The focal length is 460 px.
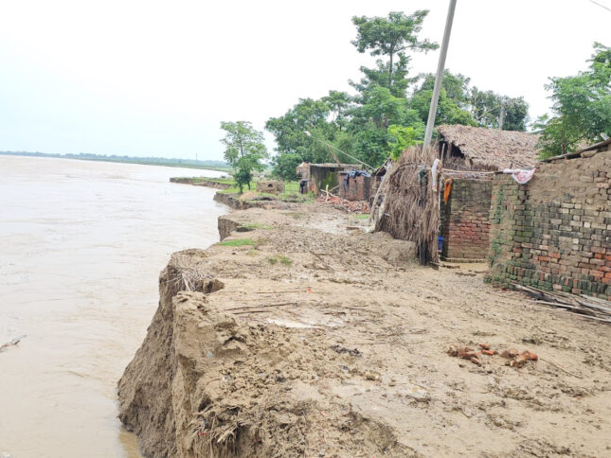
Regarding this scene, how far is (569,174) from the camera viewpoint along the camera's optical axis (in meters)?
6.65

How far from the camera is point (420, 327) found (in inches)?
192

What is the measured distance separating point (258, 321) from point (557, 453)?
254 centimetres

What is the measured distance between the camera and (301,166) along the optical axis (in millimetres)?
36712

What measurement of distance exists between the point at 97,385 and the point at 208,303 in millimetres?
3474

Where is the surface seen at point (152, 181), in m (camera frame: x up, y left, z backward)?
(7.19, 23.08, -66.95)

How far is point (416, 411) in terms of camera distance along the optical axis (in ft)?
9.97

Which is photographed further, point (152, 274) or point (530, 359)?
point (152, 274)

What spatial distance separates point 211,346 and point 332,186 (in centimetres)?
2503

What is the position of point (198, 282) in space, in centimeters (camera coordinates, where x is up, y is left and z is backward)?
(-68, 136, -570)

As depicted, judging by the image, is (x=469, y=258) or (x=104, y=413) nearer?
(x=104, y=413)

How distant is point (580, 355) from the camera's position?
4.58m

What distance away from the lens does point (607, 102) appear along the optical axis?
1087cm

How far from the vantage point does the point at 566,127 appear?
11.8 metres

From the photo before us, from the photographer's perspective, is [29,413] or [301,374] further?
[29,413]

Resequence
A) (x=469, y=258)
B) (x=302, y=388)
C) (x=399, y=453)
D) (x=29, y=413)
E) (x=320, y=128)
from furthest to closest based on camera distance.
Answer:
1. (x=320, y=128)
2. (x=469, y=258)
3. (x=29, y=413)
4. (x=302, y=388)
5. (x=399, y=453)

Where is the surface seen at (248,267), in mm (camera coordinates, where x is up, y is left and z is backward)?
(-583, 871, -6890)

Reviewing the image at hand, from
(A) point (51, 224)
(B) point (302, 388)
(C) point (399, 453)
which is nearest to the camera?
(C) point (399, 453)

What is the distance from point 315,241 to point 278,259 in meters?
2.89

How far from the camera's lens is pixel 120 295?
10.3m

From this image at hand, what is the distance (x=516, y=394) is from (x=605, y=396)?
75cm

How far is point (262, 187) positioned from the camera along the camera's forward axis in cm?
3035

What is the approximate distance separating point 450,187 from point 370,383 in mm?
7198
